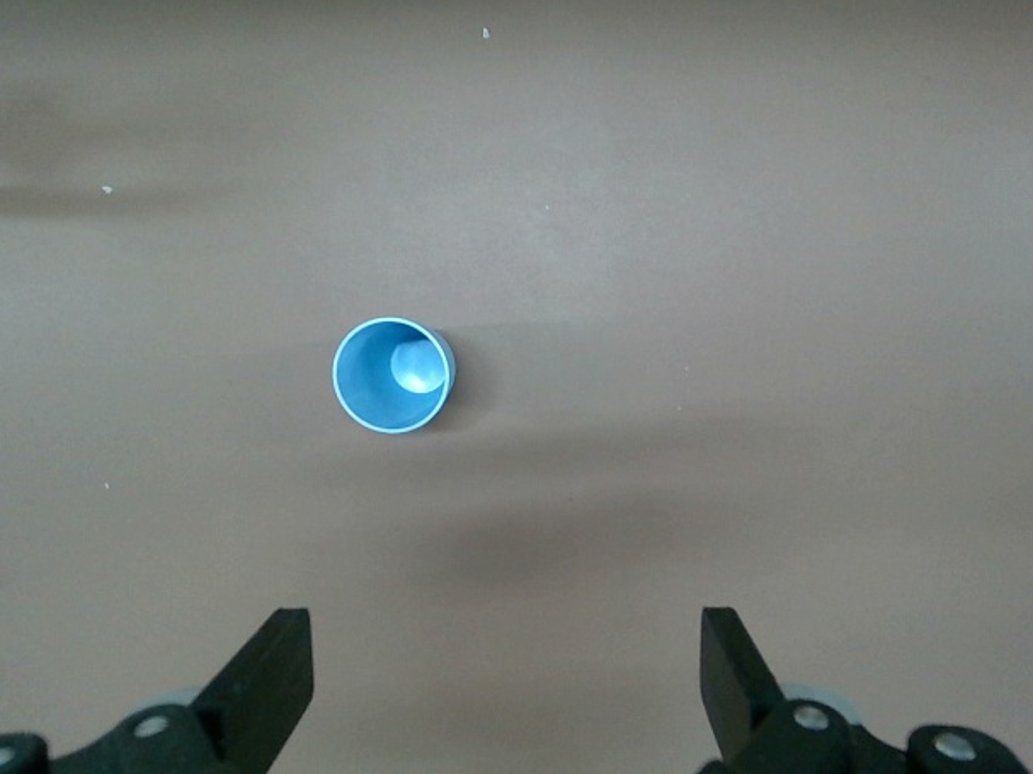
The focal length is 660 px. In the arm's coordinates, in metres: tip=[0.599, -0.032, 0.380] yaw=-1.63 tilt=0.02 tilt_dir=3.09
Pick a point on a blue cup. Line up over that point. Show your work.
Blue cup: at (392, 364)
Spot straight below the gripper: (538, 395)
Offset right in the image ~ -0.120 m
Offset up in the image ~ 0.028 m
Image right, in the arm's axes = (cos(yaw), sin(yaw)) = (cos(-1.63), sin(-1.63)) = (-0.059, -0.998)
Image up, in the arm's axes = (-sin(yaw), cos(yaw)) = (0.998, -0.059)
Move = offset right * image right + offset up * image up = -0.120 * (-0.059, -0.998) + 0.028 * (0.998, -0.059) = (0.035, 0.118) m
Goal = tip + move = (0.599, -0.032) + (0.035, 0.118) = (0.634, 0.086) m
Distance to move = sqrt(0.035**2 + 0.118**2) = 0.123 m
Already lined up (within 0.02 m)? 0.123 >= 0.02, so no
